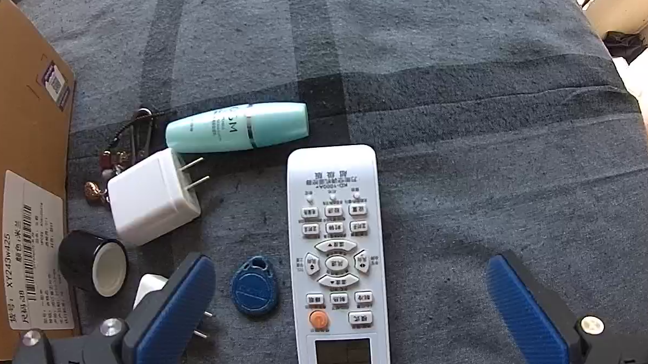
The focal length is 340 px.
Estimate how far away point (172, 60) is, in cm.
21.1
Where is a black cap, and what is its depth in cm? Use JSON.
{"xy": [91, 263], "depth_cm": 13.6}
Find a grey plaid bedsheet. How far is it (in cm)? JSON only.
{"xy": [387, 11], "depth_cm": 22.9}
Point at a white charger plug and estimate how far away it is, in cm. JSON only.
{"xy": [154, 196], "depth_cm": 16.0}
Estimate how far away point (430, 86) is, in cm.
20.7
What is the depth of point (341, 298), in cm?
15.5
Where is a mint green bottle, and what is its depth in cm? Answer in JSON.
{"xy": [238, 126], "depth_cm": 17.7}
